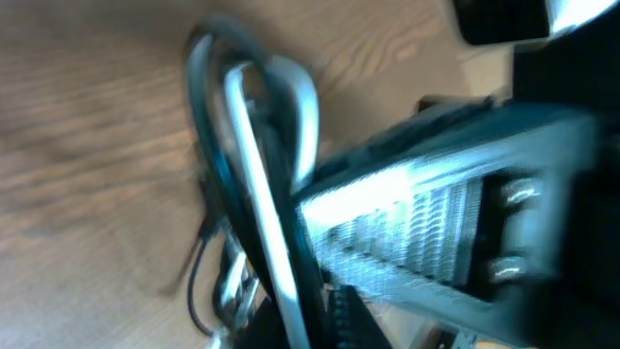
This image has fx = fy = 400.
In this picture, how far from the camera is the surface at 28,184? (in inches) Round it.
It's roughly 11 in from the lens.
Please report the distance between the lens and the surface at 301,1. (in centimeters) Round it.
I'd say 52 cm.
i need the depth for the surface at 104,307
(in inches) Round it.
It's 11 in away.
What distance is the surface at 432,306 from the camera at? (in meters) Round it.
0.10 m.
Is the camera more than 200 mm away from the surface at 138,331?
yes
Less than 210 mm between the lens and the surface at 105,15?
no
